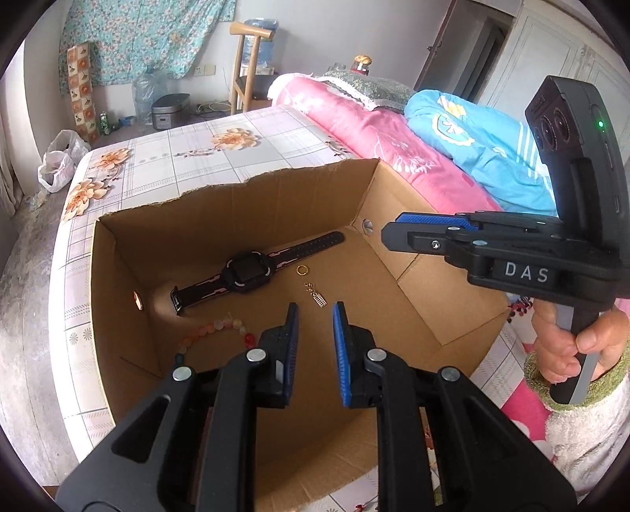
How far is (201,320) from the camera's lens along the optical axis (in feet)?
0.704

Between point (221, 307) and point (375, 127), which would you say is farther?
point (375, 127)

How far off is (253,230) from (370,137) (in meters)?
0.388

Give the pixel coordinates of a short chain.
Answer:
(317, 297)

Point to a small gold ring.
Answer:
(302,270)

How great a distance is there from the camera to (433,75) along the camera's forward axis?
2181 mm

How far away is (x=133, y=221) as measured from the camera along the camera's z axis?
0.500ft

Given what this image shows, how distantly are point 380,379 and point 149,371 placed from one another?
0.183 m

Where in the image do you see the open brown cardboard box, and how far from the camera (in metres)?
(130,252), 0.170 metres

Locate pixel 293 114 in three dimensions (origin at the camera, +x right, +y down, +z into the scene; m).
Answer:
(-0.058, -0.344, 0.542)

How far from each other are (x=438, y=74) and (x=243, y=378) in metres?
3.506

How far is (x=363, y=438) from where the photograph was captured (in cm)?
13.0

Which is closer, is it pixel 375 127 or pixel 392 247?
pixel 392 247

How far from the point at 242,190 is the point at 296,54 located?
6.894 feet

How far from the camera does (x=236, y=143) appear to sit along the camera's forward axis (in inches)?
17.15

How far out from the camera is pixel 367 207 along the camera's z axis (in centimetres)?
31.0

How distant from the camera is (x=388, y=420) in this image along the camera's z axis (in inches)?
1.97

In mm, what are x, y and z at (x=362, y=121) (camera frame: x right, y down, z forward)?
(112, -320, 530)

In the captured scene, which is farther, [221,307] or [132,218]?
[221,307]

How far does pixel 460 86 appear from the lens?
2.380 meters
